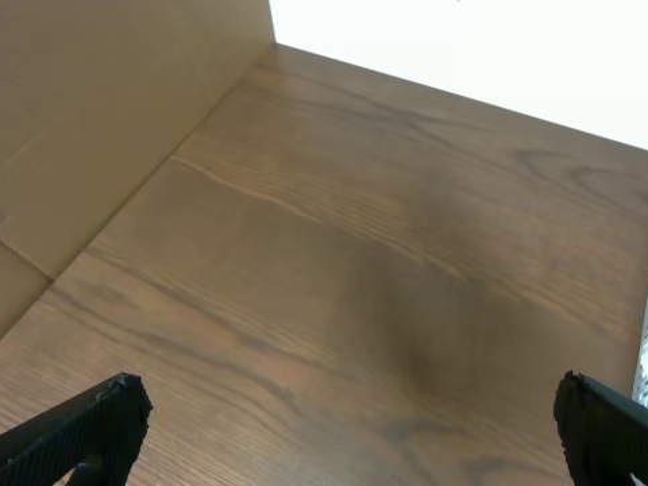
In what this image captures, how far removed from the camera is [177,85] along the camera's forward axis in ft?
2.287

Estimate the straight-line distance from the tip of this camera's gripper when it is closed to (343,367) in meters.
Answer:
0.451

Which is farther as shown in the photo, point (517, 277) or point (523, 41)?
point (523, 41)

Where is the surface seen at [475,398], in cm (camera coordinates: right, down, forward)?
(17.6, 18.1, 49.8)

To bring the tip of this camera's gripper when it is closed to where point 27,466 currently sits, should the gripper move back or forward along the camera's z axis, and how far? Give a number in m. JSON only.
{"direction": "back", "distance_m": 0.031}

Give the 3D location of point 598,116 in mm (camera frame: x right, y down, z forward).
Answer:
(440, -202, 675)

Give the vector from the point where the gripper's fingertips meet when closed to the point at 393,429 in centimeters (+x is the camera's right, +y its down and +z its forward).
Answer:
(7.4, 17.7, 39.3)

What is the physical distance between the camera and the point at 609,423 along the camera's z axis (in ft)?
0.242

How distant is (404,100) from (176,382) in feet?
1.903

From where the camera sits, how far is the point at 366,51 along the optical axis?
797mm

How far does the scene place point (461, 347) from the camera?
53.1 centimetres

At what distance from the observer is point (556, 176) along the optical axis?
0.659 m

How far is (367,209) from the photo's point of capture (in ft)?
2.140

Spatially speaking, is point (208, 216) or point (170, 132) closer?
point (208, 216)

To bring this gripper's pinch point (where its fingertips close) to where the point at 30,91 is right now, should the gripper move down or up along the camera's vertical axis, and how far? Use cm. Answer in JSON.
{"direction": "up", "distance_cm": 20.4}

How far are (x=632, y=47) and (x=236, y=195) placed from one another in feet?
1.972

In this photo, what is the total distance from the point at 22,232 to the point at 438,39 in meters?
0.664

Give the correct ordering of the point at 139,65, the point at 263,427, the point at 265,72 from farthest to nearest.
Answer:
the point at 265,72, the point at 139,65, the point at 263,427

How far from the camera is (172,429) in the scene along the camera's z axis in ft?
1.668

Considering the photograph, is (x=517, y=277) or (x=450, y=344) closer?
(x=450, y=344)

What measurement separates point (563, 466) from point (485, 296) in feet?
0.683

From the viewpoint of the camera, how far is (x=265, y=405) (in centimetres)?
51.4

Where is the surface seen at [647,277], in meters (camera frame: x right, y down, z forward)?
(0.432, 0.046, 0.558)

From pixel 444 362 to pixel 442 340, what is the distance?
27 mm

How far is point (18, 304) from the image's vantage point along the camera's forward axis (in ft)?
1.949

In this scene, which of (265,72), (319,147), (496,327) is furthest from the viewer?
(265,72)

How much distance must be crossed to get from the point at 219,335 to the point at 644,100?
694 millimetres
